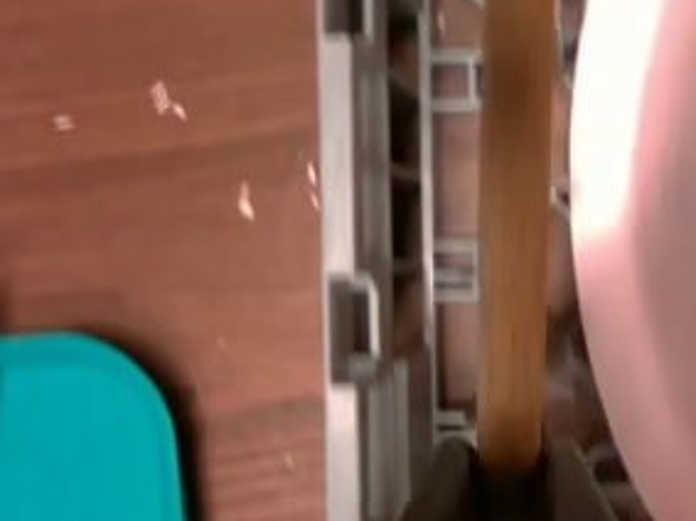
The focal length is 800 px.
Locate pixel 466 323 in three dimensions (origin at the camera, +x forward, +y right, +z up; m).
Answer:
(0.303, 0.046, -0.024)

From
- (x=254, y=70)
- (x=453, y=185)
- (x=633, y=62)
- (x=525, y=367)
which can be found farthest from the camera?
(x=254, y=70)

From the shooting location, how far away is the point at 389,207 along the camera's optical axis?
0.846 feet

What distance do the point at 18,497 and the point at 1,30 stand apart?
0.20 meters

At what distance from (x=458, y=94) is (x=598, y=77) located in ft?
0.24

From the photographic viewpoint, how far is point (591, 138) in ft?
0.78

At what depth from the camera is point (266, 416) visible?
0.34 meters

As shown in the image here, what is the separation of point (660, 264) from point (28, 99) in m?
0.28

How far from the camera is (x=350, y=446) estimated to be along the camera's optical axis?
225mm

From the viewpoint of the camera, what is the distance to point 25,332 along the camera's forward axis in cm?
36.8

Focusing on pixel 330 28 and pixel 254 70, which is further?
pixel 254 70

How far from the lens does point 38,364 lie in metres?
0.36

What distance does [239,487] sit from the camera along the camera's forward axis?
0.34 m

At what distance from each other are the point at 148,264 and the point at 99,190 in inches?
1.50

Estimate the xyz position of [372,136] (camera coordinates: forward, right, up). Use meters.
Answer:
(0.245, 0.008, 0.038)

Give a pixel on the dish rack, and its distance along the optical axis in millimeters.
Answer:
(370, 124), 245 millimeters

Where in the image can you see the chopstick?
(517, 146)

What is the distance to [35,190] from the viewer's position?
1.199 feet

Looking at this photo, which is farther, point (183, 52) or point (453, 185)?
point (183, 52)
